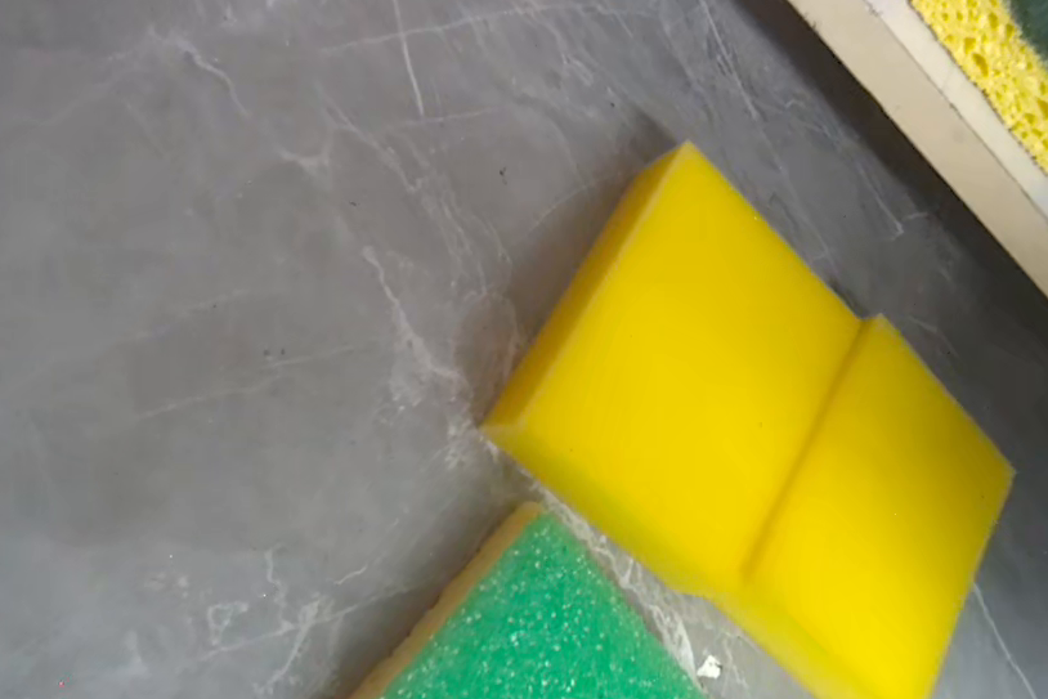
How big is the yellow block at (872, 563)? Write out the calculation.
True span: about 8.8 cm
Edges: (810, 688), (954, 402)
Apparent span = sqrt((954 - 810)^2 + (688 - 402)^2) = 320 px
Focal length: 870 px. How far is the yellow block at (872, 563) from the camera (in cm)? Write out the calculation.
Distance from the camera = focal length * true span / apparent span = 870 * 8.8 / 320 = 23.9 cm
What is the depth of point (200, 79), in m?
0.19
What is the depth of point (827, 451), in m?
0.23
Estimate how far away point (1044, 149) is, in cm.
22.3
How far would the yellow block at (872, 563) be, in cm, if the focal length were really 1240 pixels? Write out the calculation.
Distance from the camera = focal length * true span / apparent span = 1240 * 8.8 / 320 = 34.1 cm
